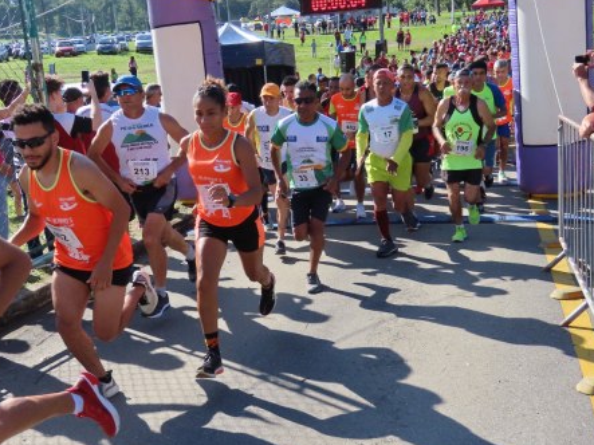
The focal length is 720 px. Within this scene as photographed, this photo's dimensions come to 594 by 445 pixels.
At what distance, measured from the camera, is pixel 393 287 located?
6598 mm

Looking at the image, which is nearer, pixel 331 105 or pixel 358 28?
pixel 331 105

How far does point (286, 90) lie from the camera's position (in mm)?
11323

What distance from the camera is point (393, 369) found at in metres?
4.83

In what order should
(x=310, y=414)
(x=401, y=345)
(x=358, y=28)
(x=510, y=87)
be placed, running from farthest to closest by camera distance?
(x=358, y=28) > (x=510, y=87) > (x=401, y=345) > (x=310, y=414)

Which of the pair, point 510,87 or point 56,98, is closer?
point 56,98

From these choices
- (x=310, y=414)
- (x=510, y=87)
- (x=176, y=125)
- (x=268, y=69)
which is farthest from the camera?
(x=268, y=69)

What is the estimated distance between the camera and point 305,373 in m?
4.85

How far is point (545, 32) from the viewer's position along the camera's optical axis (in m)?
9.15

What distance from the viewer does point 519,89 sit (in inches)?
380

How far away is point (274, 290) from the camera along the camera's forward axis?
20.2ft

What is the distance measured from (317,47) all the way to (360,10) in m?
40.4

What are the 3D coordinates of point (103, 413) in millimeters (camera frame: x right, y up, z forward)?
(-1018, -1007, 3759)

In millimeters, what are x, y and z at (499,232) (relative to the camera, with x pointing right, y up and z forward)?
(2311, -115, 8264)

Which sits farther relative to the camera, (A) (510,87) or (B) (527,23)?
(A) (510,87)

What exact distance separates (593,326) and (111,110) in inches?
225

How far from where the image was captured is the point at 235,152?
5035 mm

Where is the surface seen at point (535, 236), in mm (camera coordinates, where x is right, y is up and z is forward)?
(2632, -155, 7995)

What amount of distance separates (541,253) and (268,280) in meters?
3.20

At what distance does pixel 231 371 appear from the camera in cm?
493

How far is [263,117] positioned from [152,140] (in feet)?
9.02

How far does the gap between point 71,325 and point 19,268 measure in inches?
66.9

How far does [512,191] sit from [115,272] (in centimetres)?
751
